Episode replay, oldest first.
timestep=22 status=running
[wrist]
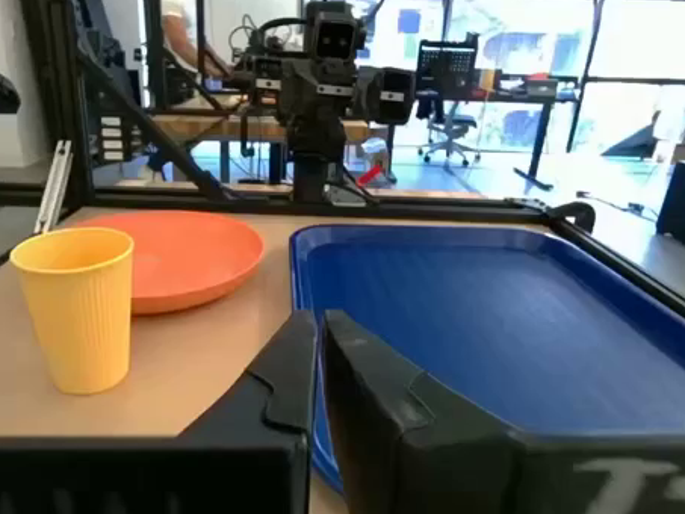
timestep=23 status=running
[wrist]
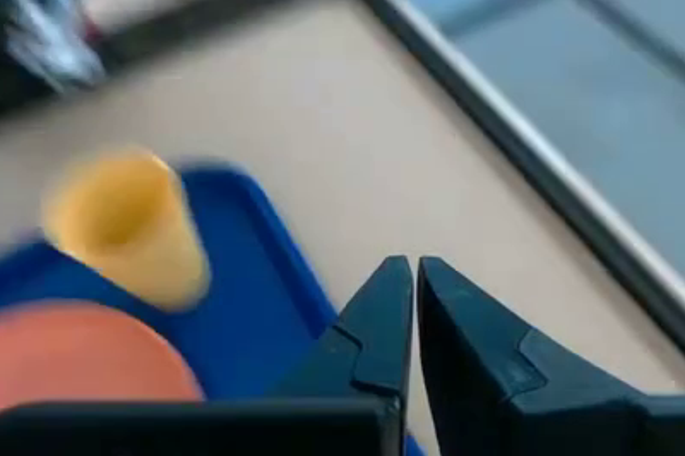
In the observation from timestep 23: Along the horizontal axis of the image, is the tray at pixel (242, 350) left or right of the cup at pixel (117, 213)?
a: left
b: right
b
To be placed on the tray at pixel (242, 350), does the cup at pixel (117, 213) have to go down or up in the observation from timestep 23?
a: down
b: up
a
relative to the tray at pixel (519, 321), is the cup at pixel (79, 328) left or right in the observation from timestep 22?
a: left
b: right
a
